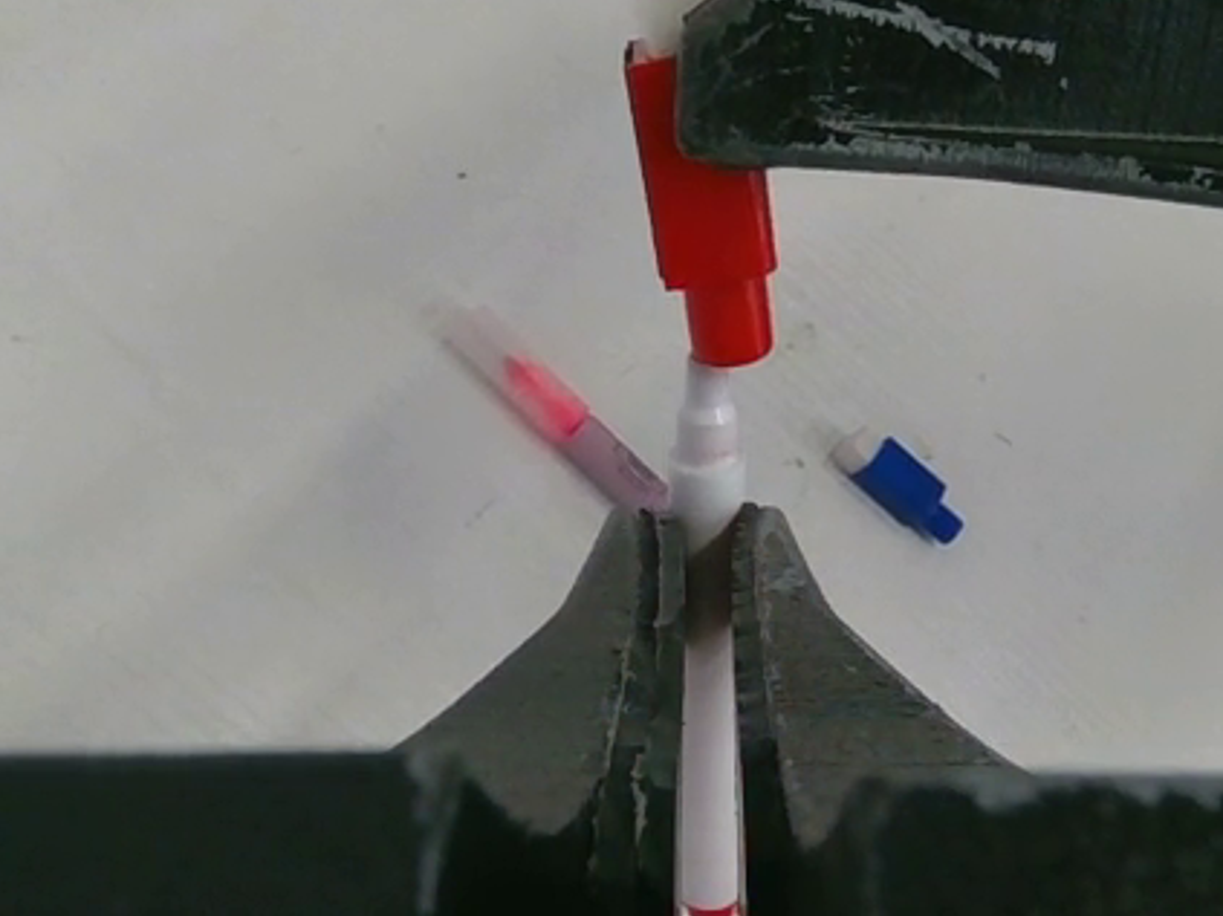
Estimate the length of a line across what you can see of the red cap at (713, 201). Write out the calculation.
Physical size ≈ 1.2 cm
Endpoints: (648, 212), (765, 193)
Size in pixels = √((765 - 648)² + (212 - 193)²) = 119 px
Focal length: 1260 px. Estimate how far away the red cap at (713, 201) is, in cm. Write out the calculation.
Depth = focal length × physical size / size in pixels = 1260 × 1.2 / 119 = 12.7 cm
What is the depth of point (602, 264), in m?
0.351
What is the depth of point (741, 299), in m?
0.131
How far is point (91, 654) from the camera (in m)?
0.263
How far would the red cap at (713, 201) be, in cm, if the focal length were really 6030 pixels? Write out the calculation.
Depth = focal length × physical size / size in pixels = 6030 × 1.2 / 119 = 60.8 cm
